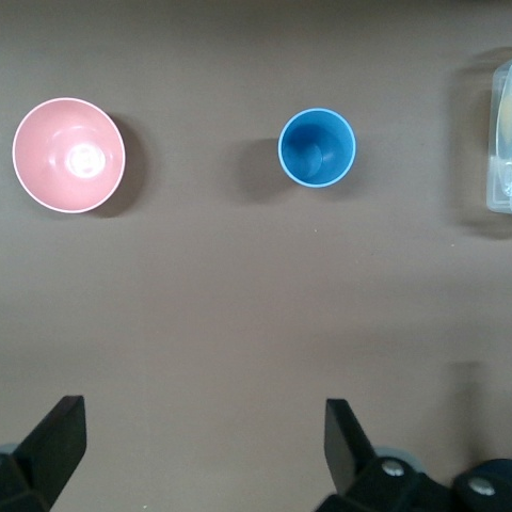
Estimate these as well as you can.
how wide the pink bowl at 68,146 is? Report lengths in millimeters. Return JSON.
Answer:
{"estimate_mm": 129}
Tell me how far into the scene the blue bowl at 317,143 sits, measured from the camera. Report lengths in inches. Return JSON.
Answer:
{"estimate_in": 20.8}
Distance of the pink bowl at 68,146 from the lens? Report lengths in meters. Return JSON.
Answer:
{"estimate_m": 0.528}
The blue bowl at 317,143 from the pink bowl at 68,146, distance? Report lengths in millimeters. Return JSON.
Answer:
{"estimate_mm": 319}
